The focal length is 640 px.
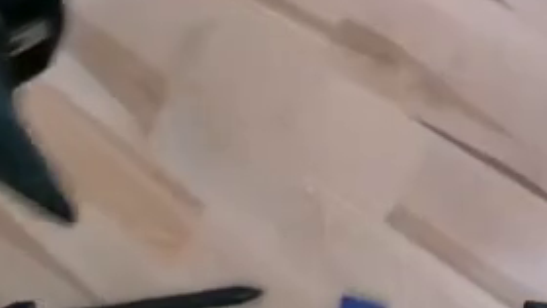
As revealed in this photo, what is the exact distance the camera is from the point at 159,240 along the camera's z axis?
1.094ft

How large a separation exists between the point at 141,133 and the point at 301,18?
10.5 centimetres

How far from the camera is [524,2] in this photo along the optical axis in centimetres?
25.7

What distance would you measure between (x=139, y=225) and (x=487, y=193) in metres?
0.177

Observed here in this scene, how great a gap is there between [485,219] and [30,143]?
0.177 m

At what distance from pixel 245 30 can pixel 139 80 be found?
6.6 cm

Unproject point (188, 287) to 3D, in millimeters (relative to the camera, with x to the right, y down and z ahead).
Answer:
(-44, 70, 326)

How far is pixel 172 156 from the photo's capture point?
329 millimetres

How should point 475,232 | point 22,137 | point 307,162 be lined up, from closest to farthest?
point 22,137 → point 475,232 → point 307,162

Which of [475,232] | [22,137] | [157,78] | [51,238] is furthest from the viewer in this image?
[51,238]

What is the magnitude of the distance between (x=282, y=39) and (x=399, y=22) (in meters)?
0.054

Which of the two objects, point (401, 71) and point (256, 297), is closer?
point (401, 71)

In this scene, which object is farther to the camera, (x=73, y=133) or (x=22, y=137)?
(x=73, y=133)

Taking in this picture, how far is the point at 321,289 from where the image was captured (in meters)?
0.293

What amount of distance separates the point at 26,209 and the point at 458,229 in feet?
0.827

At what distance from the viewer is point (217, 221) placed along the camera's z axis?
31.8 cm

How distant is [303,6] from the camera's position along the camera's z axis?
0.976 ft

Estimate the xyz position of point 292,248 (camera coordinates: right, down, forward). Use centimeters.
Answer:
(0.8, 4.5, 29.9)

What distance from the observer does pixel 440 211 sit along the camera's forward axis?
0.270 meters

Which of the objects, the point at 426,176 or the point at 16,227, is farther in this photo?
the point at 16,227

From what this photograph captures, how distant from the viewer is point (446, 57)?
0.884 feet

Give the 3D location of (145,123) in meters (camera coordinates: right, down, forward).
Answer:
(-0.068, -0.016, 0.338)

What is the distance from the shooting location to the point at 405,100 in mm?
276
